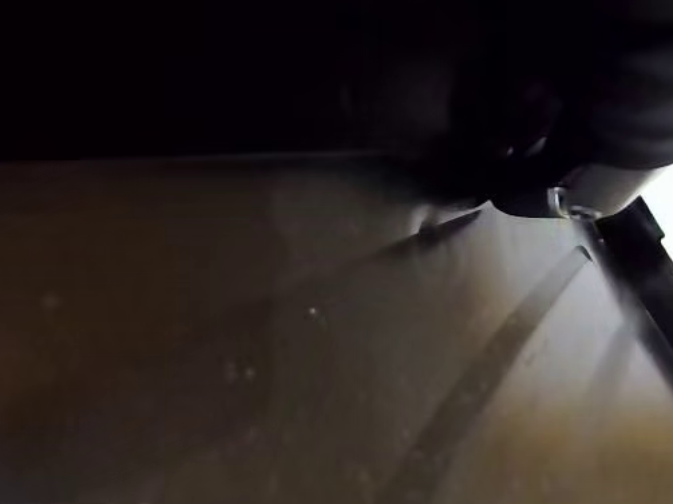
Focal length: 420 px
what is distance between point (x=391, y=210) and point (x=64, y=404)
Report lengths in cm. Roughly 5.7 centimetres in a straight line.
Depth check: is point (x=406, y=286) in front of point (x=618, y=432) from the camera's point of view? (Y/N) Y
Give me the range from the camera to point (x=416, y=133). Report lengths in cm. About 8.0 centimetres from the camera.
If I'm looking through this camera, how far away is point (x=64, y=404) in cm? It's about 4.1 centimetres away.
